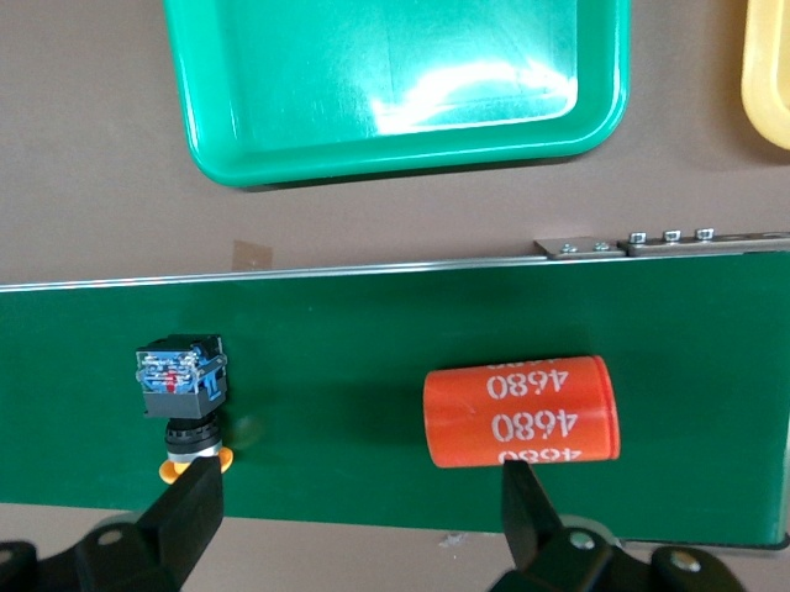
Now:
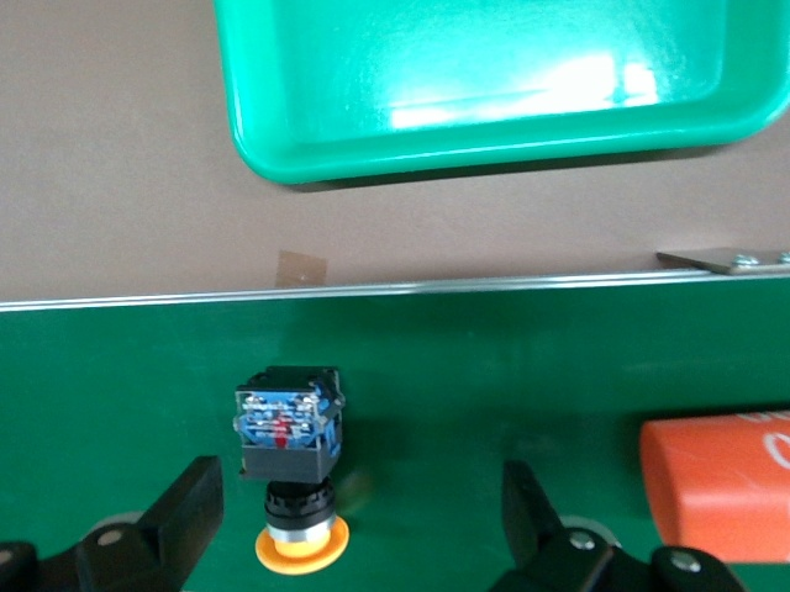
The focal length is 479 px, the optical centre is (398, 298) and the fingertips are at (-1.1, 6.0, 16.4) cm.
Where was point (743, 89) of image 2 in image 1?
[584, 112]
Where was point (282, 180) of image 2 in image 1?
[230, 184]
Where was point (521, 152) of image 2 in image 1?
[416, 161]
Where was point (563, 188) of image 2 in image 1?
[459, 188]
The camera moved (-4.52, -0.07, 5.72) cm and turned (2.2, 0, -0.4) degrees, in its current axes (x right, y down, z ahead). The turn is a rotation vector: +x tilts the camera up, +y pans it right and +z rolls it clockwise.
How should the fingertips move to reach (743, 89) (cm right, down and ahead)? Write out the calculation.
Same point in image 1: (584, 112)
Lens distortion: small
With the camera's turn undone = (584, 112) rotated by (-2.2, 0, 0.4) degrees = (583, 134)
Disparity in x = 583 − 743 = -160 px
Pixels from centre = 583 − 398 = 185 px
Depth = (focal length × move right − pixels from centre × move ahead) / disparity = (479 × (-4.52) − 185 × 5.72) / (-160) = (-2165.08 − 1058.2) / (-160) = -3223.28 / (-160) = 20.1 cm
Right of the camera ≈ 14.6 cm
Down from the camera ≈ -8.9 cm
Offset = (right, down, depth) − fingertips = (14.6, -8.9, 20.1) − (-1.1, 6.0, 16.4) = (15.7, -14.9, 3.7) cm
Would closing now pinch that exact spot? no
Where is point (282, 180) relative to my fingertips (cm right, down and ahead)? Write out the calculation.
Same point in image 1: (230, 184)
Lens distortion: small
With the camera's turn undone = (230, 184) rotated by (-2.2, 0, 0.4) degrees = (232, 202)
Disparity in x = 232 − 282 = -50 px
Pixels from centre = 232 − 398 = -166 px
Depth = (focal length × move right − pixels from centre × move ahead) / disparity = (479 × (-4.52) − (-166) × 5.72) / (-50) = (-2165.08 − (-949.52)) / (-50) = -1215.56 / (-50) = 24.3 cm
Right of the camera = (x − centre x) × depth / focal length = (282 − 398) × 24.3 / 479 = -5.9 cm
Down from the camera = (y − centre y) × depth / focal length = (180 − 298) × 24.3 / 479 = -6.0 cm
Offset = (right, down, depth) − fingertips = (-5.9, -6.0, 24.3) − (-1.1, 6.0, 16.4) = (-4.8, -12.0, 7.9) cm
Would closing now pinch that exact spot? no
